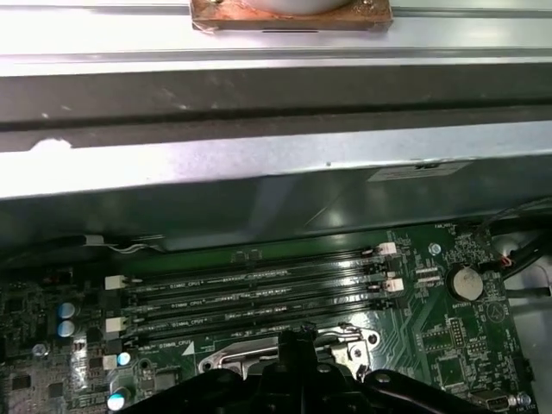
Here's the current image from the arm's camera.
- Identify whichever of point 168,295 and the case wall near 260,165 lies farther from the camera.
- point 168,295
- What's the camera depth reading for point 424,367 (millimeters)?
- 200 mm
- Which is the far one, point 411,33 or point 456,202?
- point 411,33
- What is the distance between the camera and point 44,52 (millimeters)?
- 224 mm
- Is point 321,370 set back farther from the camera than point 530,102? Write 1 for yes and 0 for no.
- 1
